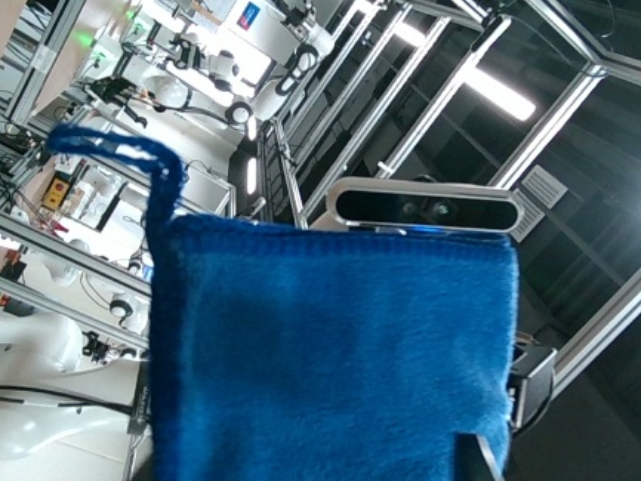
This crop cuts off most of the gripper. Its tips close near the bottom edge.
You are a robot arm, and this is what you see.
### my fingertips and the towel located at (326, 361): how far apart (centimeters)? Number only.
5

